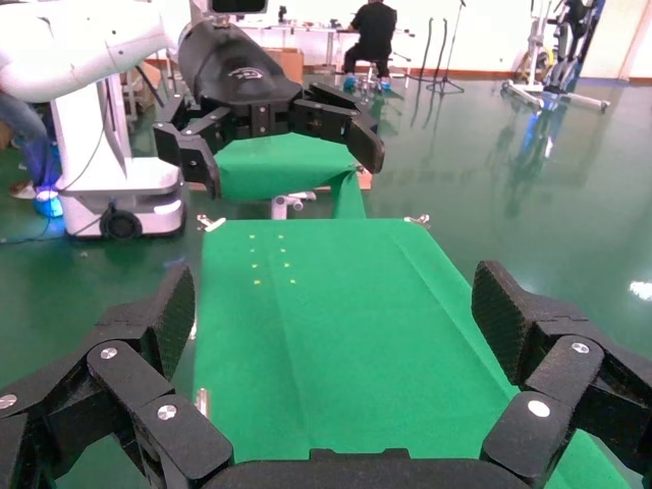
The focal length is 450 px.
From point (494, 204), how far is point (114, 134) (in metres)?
1.986

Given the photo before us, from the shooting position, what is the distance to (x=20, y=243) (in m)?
1.871

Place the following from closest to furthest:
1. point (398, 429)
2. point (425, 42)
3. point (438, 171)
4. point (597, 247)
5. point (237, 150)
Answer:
point (398, 429) < point (237, 150) < point (597, 247) < point (438, 171) < point (425, 42)

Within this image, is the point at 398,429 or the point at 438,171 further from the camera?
the point at 438,171

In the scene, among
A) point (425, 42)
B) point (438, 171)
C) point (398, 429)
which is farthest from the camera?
point (425, 42)

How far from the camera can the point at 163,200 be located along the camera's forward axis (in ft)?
6.400

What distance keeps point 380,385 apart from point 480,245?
1.631 metres

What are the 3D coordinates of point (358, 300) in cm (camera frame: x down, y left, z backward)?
(11.0, -6.2, -88.1)

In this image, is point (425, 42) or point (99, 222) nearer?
point (99, 222)

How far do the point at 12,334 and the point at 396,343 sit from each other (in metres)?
1.324

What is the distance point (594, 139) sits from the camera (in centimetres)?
357.9

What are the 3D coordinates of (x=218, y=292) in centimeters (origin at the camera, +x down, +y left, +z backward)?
(9.6, 21.5, -87.6)

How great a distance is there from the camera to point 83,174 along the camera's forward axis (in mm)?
1831

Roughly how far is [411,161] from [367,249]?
2173 mm

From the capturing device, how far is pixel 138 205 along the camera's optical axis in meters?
1.912

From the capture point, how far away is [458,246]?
2.174 m

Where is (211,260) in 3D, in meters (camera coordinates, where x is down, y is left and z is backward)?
(0.035, 0.254, -0.973)

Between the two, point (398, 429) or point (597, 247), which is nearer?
point (398, 429)

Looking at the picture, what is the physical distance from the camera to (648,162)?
3183 millimetres

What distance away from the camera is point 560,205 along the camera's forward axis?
100.81 inches

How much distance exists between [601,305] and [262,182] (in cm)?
141.8

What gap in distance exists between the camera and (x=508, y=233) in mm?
2281

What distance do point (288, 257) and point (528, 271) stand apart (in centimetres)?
138.6
